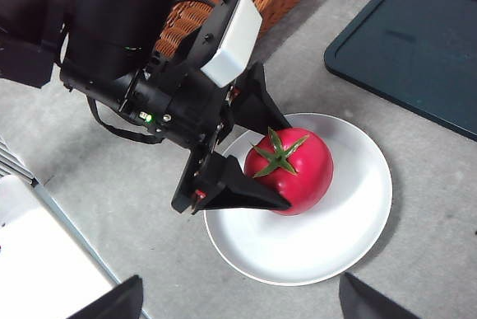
### If the gripper were to line up with the tomato @ [293, 170], would it shift left or right?
Hmm, right.

### Robot self-check: advance 90 mm in gripper direction; still short of the plate @ [332, 247]? Write 1 for yes and 0 for no.
1

### How far left/right must the TCP travel to sit in line with the plate @ [332, 247], in mm?
85 mm to the right, more or less.

